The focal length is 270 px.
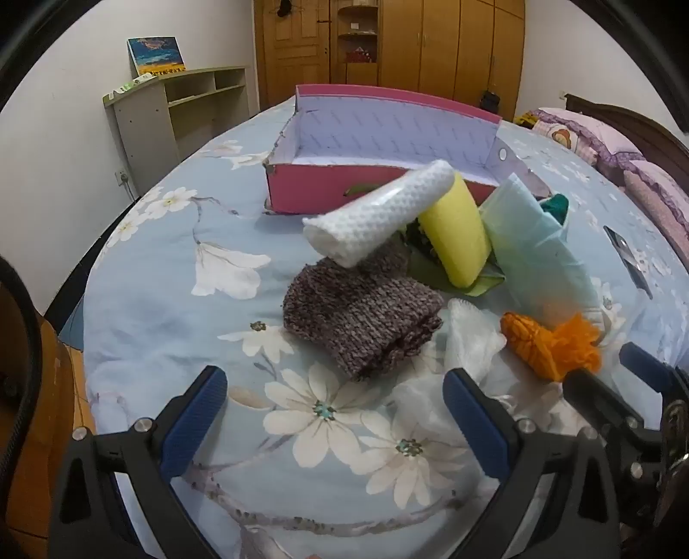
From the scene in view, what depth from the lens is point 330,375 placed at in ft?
0.441

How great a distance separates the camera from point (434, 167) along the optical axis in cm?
11.7

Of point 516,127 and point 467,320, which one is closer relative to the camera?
point 467,320

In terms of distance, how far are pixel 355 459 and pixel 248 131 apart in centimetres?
53.6

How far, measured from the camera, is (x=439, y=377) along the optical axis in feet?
0.386

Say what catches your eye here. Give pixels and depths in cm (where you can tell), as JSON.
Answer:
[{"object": "pale blue roll", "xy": [534, 249], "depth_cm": 13.1}, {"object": "grey knit cloth", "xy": [361, 313], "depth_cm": 11.9}, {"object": "dark phone", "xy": [628, 257]}, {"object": "yellow sponge", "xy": [456, 232], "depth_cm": 14.8}, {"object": "open pink box", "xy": [301, 193], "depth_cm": 20.2}, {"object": "white towel roll", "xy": [379, 211], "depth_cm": 11.0}]

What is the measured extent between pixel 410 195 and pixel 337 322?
69 mm

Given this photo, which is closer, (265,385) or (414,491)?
(414,491)

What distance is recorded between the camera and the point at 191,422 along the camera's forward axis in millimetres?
76

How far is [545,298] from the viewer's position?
0.429ft

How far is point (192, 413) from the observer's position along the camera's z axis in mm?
78

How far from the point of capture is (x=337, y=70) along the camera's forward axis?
7.393 ft

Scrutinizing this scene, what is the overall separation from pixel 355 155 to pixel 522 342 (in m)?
0.283

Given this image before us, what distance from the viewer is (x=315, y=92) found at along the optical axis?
0.253 metres

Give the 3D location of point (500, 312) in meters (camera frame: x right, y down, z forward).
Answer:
(0.117, 0.013, 0.159)

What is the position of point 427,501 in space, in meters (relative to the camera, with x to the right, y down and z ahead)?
(0.042, 0.092, 0.084)

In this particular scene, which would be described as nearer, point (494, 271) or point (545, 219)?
point (545, 219)

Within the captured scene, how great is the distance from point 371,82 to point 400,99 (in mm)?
2747
